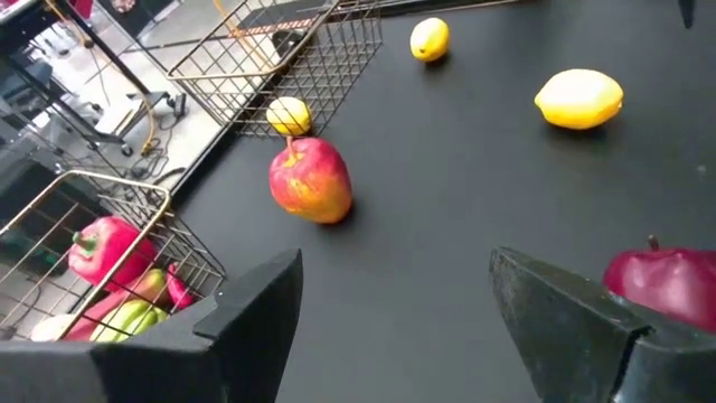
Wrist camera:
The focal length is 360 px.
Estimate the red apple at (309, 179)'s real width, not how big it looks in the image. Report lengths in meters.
0.076 meters
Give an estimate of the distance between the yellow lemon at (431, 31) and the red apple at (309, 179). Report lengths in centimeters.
29.2 centimeters
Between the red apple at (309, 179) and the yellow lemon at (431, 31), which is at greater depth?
the yellow lemon
